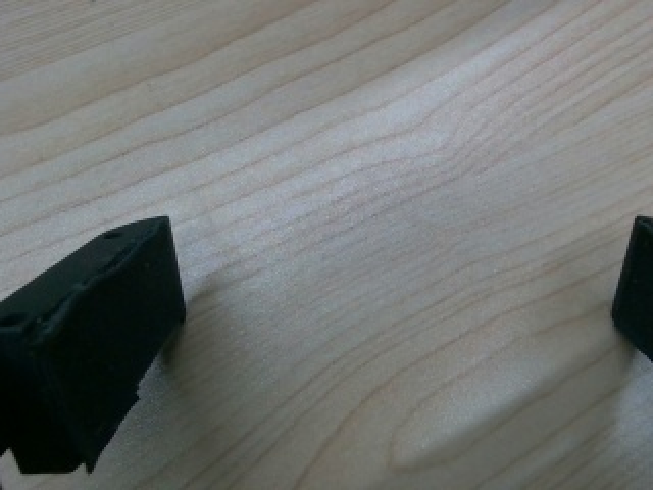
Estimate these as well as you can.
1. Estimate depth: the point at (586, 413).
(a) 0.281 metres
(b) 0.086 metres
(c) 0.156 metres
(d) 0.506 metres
b
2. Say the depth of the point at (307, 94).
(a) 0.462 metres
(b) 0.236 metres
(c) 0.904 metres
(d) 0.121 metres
d
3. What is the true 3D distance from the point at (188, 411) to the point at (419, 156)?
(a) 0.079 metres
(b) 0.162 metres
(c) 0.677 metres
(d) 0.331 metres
a
